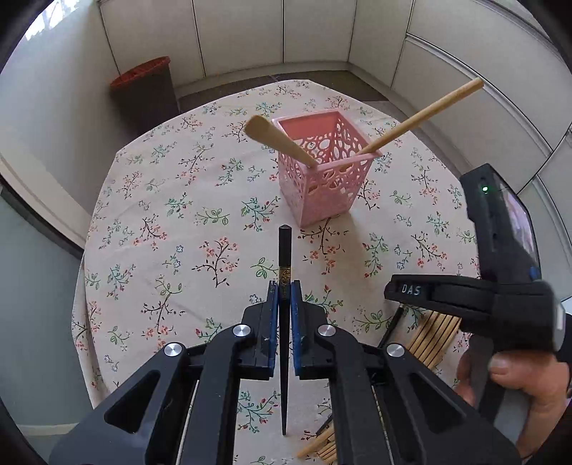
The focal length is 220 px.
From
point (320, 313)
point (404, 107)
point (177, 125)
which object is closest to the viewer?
point (320, 313)

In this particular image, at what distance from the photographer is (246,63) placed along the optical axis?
0.852m

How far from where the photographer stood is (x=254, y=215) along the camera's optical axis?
25.9 centimetres

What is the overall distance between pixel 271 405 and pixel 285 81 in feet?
1.797

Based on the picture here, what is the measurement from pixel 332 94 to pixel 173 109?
70.7 cm

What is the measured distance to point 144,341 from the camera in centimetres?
18.4

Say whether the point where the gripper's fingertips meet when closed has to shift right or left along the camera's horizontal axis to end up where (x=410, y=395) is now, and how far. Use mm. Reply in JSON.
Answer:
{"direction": "right", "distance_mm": 37}

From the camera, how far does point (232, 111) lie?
0.350m

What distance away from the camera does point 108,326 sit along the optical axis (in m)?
0.185

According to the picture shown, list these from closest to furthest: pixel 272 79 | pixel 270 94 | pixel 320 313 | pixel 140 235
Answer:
pixel 320 313
pixel 140 235
pixel 270 94
pixel 272 79

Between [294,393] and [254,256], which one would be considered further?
[254,256]

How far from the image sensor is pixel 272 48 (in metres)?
0.808

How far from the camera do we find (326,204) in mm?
225

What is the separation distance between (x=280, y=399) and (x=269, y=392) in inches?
0.49

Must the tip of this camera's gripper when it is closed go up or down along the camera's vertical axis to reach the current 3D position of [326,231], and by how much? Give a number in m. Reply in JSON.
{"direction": "up", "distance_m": 0.037}

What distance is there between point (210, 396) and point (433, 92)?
102.3 centimetres

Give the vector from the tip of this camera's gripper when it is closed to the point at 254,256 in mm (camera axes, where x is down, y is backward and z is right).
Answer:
(-11, -105, -34)

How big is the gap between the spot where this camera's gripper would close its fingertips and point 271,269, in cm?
9.9

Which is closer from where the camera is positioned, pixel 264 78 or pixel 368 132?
pixel 368 132

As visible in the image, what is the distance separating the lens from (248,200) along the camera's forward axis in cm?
26.9

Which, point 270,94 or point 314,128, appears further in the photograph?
point 270,94

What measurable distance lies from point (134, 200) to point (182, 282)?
0.530 feet

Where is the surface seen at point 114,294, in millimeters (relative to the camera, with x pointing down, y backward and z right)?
(75, -206, -215)

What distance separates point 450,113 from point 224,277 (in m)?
0.930

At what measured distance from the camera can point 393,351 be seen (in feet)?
0.214

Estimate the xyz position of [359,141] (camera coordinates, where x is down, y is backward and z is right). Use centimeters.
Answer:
(-8.9, -19.0, 7.0)

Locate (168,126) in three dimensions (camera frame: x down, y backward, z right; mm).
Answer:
(-204, -340, -224)
